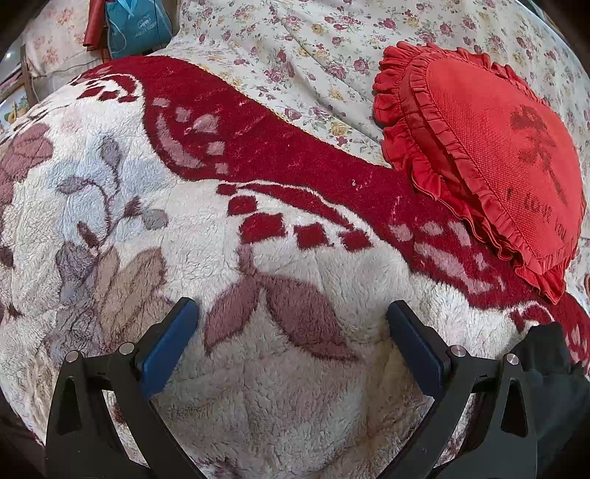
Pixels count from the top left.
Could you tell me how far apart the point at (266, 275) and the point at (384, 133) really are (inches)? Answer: 9.7
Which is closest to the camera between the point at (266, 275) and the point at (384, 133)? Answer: point at (266, 275)
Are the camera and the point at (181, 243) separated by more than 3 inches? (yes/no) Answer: Yes.
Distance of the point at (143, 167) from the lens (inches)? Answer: 6.4
